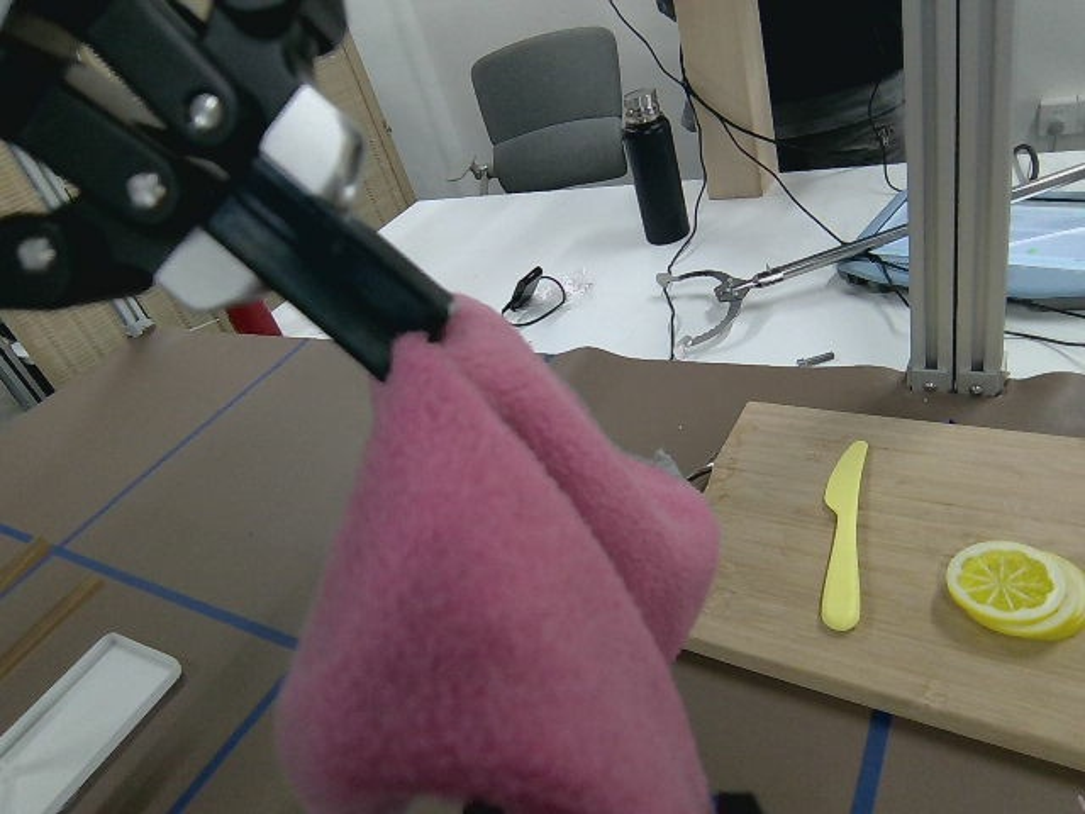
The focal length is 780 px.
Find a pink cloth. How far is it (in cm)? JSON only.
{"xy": [517, 577], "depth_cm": 12.3}
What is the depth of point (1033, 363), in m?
0.779
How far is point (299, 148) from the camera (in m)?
0.127
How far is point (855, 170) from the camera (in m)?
1.267
